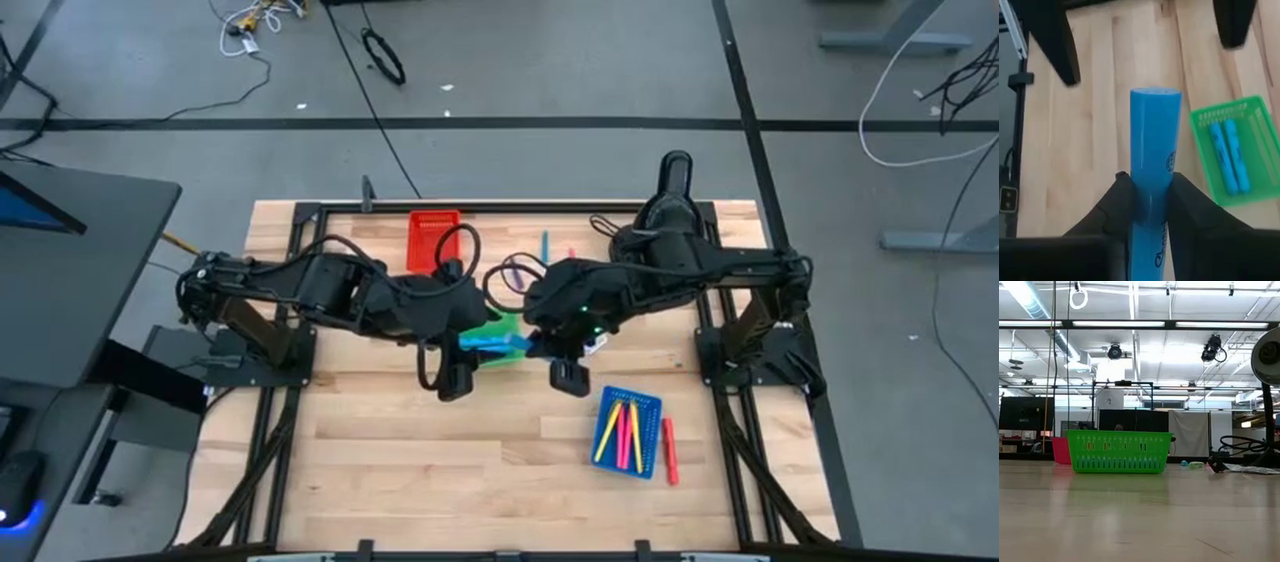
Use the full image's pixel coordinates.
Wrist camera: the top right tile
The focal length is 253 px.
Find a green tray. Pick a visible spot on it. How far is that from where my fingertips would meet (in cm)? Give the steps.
Where the fingertips would meet: at (1146, 185), depth ≈ 10.9 cm
Green tray: at (1245, 148), depth ≈ 41.2 cm
Ahead = object depth - fingertip depth = 41.2 - 10.9 = 30.3 cm
Right of the fingertips ≈ 19.3 cm
Down from the fingertips ≈ -0.8 cm
Distance = √(ahead² + right² + down²) = √(30.3² + 19.3² + (-0.8)²) = 35.9 cm
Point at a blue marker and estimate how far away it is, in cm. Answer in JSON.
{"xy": [1153, 148], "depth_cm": 8.5}
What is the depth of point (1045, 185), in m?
0.472
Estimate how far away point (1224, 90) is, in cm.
45.5
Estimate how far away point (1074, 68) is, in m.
0.084
